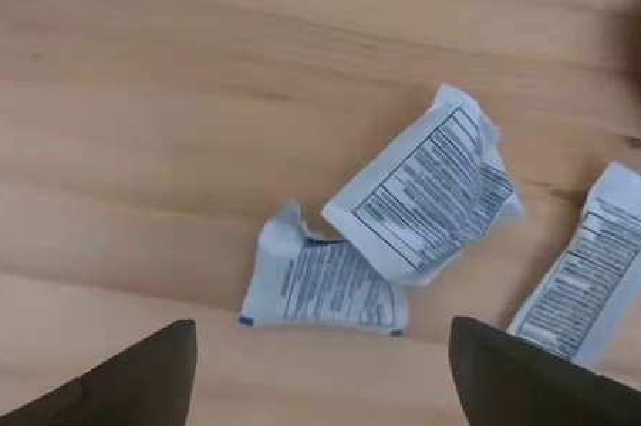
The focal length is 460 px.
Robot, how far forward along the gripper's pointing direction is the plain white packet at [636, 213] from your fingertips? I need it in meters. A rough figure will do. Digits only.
0.03
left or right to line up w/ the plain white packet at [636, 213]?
right
